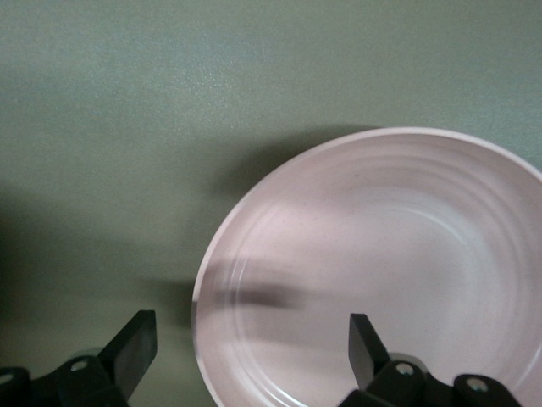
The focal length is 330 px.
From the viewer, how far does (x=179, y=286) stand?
186 mm

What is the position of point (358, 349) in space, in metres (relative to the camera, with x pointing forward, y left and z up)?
(0.133, -0.034, -0.058)

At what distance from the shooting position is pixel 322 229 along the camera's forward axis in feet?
0.582

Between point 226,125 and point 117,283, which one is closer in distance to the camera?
point 226,125

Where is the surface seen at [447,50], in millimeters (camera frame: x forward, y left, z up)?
(157, -84, 76)

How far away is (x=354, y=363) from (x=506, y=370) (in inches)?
4.73

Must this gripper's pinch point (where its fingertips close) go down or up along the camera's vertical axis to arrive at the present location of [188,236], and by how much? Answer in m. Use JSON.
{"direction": "up", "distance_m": 0.046}

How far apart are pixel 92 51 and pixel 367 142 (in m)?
0.140

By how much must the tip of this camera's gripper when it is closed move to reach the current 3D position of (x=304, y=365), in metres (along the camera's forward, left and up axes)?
(0.032, -0.029, -0.033)

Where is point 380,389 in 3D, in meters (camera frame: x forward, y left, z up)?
(0.093, -0.031, -0.052)

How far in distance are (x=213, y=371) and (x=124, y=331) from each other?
2.55 inches

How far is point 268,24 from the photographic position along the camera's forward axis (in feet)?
0.508

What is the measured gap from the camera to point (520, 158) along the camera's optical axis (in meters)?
0.168

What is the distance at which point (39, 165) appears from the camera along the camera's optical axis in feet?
0.559

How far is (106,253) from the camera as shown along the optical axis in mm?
182

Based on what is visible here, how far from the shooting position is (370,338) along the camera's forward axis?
0.409 ft

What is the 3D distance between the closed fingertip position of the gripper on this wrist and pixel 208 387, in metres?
0.038

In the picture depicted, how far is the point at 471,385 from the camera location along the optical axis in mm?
95

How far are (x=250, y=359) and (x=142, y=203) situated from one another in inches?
4.21

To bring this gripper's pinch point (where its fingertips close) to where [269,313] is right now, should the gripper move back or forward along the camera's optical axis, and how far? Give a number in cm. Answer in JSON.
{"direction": "forward", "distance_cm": 2.5}

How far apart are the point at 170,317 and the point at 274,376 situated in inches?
2.78

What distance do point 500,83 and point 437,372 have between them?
16.6cm

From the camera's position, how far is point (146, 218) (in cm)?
17.7

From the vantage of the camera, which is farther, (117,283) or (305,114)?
(117,283)

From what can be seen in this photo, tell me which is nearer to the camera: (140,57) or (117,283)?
(140,57)
